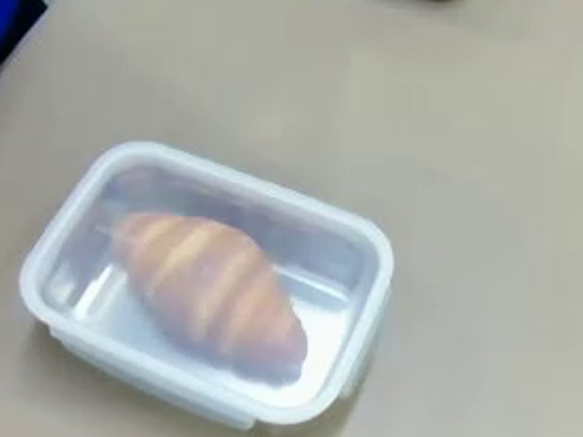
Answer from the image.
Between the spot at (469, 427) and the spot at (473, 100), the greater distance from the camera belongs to the spot at (473, 100).
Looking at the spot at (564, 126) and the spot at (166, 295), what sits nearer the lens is the spot at (166, 295).
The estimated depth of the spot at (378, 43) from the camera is 60.9 cm.
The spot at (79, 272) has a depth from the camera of 45.2 cm.
